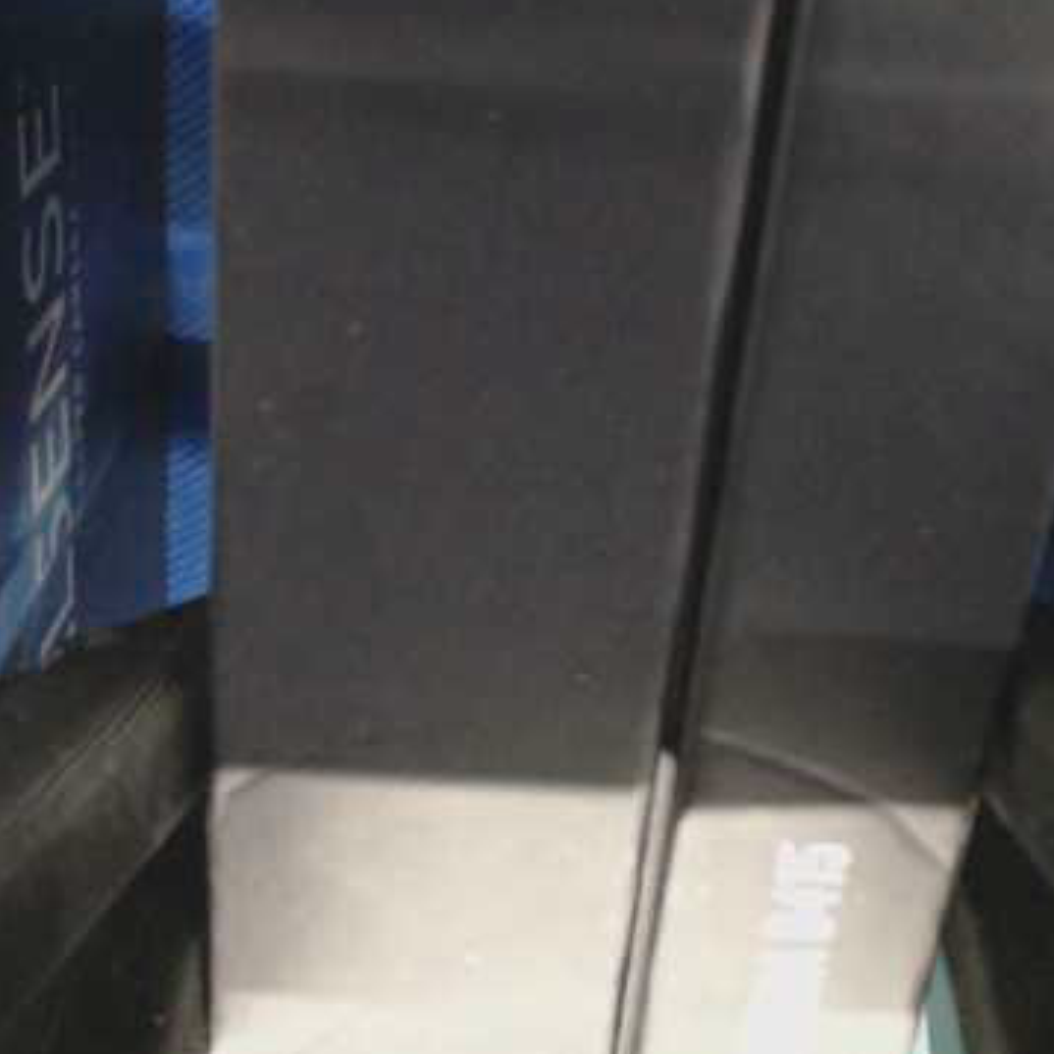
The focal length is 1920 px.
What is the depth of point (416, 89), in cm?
10.6
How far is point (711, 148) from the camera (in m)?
0.108
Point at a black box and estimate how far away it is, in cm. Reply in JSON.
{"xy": [493, 48], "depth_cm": 10.5}
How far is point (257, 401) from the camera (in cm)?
11.6
